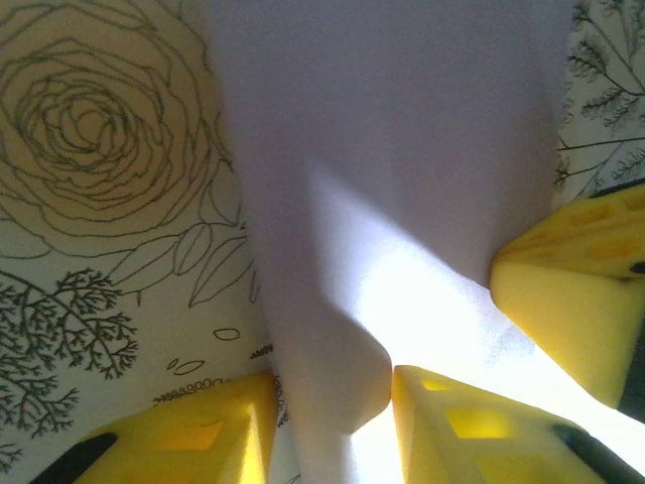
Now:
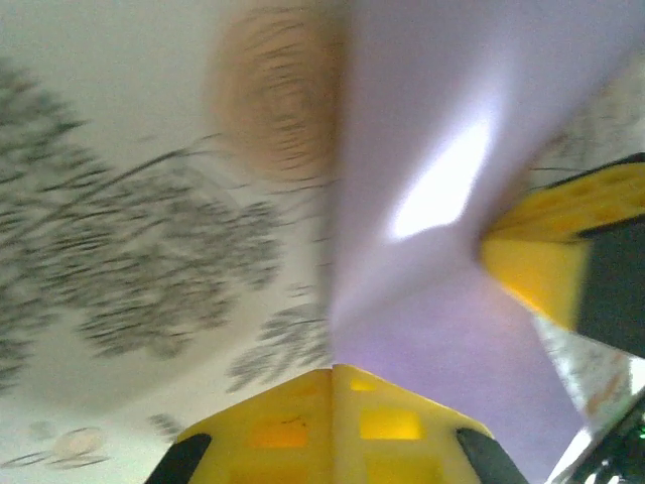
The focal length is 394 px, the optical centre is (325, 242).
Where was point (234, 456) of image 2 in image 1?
on the gripper
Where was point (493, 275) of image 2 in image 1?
[501, 308]
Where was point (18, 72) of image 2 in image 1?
out of view
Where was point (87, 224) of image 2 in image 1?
out of view
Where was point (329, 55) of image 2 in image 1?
[139, 45]
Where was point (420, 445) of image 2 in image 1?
on the gripper
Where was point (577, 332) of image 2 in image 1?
[623, 406]
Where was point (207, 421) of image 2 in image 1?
on the gripper
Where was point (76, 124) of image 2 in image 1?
out of view
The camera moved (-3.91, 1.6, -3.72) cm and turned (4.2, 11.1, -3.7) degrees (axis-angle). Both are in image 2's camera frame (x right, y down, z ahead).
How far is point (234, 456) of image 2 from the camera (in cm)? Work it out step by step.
Same point in image 1: it moves with the camera, so can't triangulate
Depth ≈ 5.8 cm
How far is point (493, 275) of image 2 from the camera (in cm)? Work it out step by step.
Same point in image 1: (501, 308)
Lens distortion: small
With the camera's turn undone = (501, 308) rotated by (-4.2, -11.1, 3.7) degrees = (413, 341)
Disparity in x = 413 - 493 = -80 px
Pixels from centre = 413 - 325 = 88 px
Depth = (focal length · move right - pixels from centre · move ahead) / disparity = (394 · (-3.91) - 88 · (-3.72)) / (-80) = (-1540.54 - (-327.36)) / (-80) = -1213.18 / (-80) = 15.2 cm
